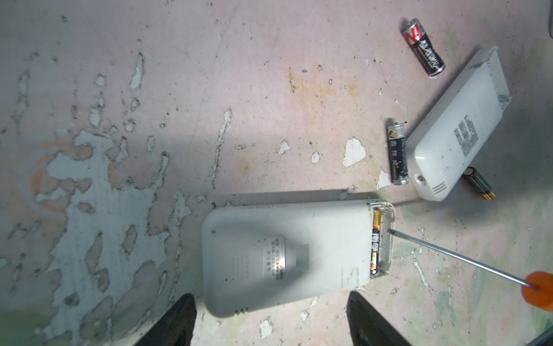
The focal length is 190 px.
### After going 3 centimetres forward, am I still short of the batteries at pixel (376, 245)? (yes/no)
Yes

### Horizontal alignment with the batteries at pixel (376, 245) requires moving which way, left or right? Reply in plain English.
Horizontally, the batteries at pixel (376, 245) is offset from the gripper to the right.

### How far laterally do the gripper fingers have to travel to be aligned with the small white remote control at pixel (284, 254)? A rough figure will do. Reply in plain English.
To line the gripper up with the small white remote control at pixel (284, 254), it needs to move 1 centimetre to the right.

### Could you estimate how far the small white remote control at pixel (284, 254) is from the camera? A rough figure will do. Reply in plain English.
Measured from the camera, the small white remote control at pixel (284, 254) is 11 centimetres away.

